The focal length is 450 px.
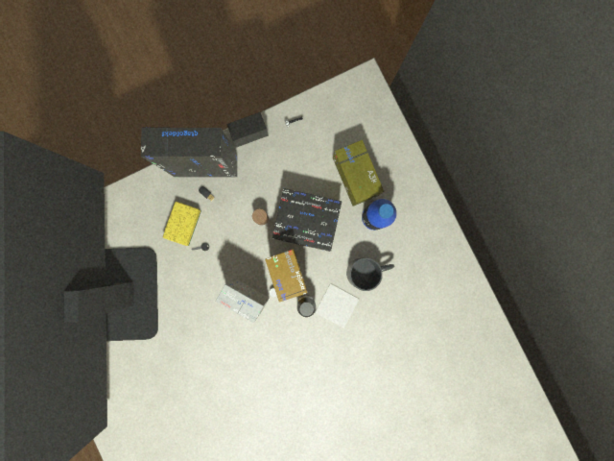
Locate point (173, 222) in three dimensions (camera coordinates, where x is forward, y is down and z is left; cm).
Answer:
(107.6, -1.9, 31.7)

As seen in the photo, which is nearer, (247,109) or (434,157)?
(434,157)

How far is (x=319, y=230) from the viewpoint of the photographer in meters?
1.026

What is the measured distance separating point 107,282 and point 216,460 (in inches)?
19.46

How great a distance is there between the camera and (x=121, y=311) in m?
1.083

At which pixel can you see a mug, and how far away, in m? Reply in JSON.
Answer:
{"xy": [366, 274], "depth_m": 1.100}

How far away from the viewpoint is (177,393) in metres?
1.083

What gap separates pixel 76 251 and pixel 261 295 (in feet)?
1.323

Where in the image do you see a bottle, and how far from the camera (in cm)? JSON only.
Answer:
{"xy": [306, 305], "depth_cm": 99.4}

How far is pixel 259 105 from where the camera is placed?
185.8 cm

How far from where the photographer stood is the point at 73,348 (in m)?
0.845

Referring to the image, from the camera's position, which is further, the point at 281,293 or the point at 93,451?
the point at 93,451

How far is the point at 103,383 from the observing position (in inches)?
37.91

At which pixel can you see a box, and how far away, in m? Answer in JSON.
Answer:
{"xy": [286, 276], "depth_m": 0.939}

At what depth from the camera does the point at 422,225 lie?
1112 mm

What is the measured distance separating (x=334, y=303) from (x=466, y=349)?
1.112 feet

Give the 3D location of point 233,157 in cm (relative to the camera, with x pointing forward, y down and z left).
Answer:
(105.2, -17.0, 17.0)

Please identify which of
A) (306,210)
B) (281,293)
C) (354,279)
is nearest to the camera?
(281,293)

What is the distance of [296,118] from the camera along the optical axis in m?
1.112

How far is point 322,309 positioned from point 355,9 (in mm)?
1372
